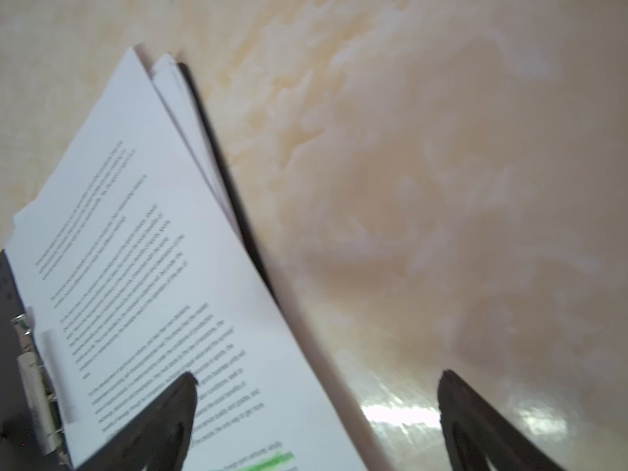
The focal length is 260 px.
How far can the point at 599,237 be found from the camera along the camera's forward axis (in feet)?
0.290

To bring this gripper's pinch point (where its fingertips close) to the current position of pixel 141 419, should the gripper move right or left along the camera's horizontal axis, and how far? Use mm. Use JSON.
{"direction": "left", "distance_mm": 46}

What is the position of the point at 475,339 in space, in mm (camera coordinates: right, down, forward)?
(64, 38, 104)

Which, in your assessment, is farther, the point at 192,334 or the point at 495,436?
the point at 192,334

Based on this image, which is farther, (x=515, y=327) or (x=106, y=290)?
(x=106, y=290)

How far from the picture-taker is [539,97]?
93mm

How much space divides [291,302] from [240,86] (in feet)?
0.362

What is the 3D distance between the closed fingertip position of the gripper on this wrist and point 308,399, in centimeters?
4.7

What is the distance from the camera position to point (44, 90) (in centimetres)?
21.4

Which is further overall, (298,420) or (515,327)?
(298,420)

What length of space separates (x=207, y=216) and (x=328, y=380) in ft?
0.343

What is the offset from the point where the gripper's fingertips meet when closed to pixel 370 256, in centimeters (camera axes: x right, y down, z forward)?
(2.6, -4.2, 2.4)

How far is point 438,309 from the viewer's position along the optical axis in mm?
108

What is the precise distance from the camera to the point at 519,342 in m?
0.098

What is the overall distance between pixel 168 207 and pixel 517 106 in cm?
17.7

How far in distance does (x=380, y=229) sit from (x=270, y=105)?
3.19 inches

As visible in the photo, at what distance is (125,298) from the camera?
0.178 meters

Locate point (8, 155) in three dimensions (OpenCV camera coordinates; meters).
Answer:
(-0.277, -0.068, 0.240)

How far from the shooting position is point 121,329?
180mm

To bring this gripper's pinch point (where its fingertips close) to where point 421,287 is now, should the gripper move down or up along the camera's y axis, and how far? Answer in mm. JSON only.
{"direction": "up", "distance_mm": 30}

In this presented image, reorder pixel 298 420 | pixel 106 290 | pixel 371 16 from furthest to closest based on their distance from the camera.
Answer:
pixel 106 290
pixel 298 420
pixel 371 16

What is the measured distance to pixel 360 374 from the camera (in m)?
0.122

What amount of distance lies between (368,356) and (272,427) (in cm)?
6.8

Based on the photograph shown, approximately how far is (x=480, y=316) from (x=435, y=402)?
0.128 feet

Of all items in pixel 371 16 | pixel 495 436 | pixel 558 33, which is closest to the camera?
pixel 495 436

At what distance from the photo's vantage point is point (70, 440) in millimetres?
211

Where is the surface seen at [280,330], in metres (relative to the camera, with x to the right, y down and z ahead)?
(-0.018, 0.046, 0.137)
